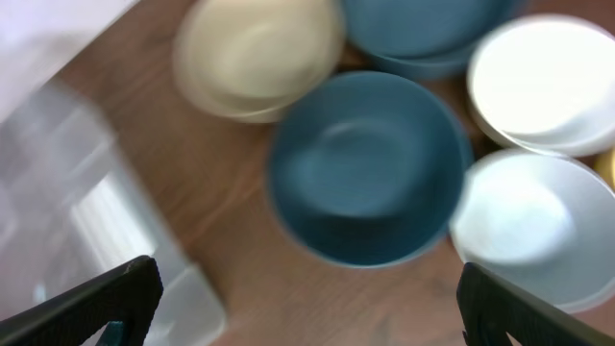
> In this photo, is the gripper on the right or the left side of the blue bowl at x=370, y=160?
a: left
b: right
a
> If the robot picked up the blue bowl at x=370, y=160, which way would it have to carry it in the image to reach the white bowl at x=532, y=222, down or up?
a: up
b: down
b
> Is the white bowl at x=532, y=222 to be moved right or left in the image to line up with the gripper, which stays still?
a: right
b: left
b
